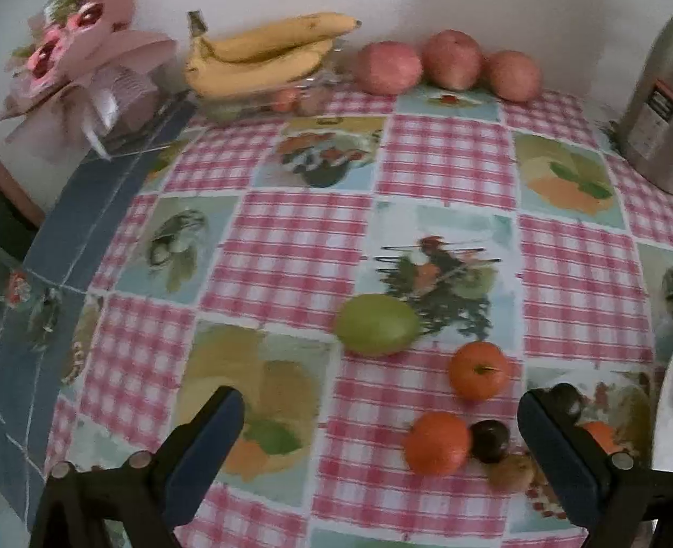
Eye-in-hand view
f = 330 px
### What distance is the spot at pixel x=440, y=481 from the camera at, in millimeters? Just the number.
168

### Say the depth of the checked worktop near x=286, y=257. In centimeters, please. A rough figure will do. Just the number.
27

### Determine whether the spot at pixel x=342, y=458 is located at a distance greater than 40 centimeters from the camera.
No.

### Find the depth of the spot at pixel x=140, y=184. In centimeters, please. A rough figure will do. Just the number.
37

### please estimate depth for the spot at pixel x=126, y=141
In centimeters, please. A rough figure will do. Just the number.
44

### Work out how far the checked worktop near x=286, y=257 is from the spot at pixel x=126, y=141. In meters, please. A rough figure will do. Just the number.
0.42

